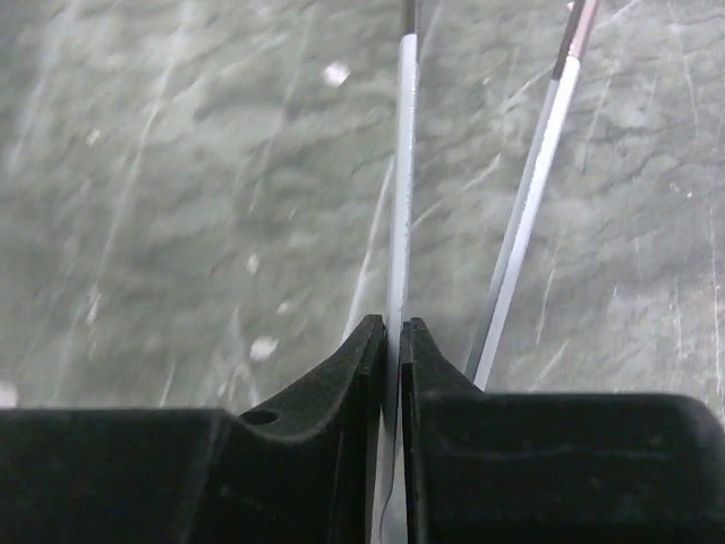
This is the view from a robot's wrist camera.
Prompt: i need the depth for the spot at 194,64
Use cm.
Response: About 15.6cm.

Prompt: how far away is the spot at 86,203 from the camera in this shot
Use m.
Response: Estimated at 0.155m.

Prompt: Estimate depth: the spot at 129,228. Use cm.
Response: 15.8cm from the camera.

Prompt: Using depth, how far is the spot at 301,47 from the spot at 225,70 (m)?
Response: I'd say 0.025m.

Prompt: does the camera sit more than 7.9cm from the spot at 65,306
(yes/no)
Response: yes

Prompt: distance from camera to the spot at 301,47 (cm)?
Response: It's roughly 16.2cm from the lens.

